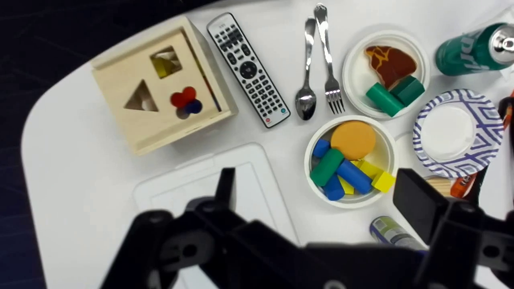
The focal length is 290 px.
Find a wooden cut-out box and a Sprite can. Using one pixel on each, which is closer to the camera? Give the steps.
Wooden cut-out box: pixel (160, 88), depth ≈ 39.7 cm
Sprite can: pixel (461, 54), depth ≈ 44.4 cm
Depths: 39.7 < 44.4
Answer: wooden cut-out box
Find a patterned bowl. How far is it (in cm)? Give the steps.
Position in the image: (482, 117)
Opposite edges: (439, 94), (475, 172)
Apparent size = √((475 − 439)² + (172 − 94)²) = 86 px
Real size ≈ 15.4 cm
Distance from the camera = focal length × real size ÷ apparent size = 290 × 15.4 ÷ 86 = 51.9 cm
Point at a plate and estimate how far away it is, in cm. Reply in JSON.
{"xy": [350, 90], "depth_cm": 51.4}
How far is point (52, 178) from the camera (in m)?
0.55
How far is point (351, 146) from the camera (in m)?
0.51
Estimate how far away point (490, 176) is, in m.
0.55
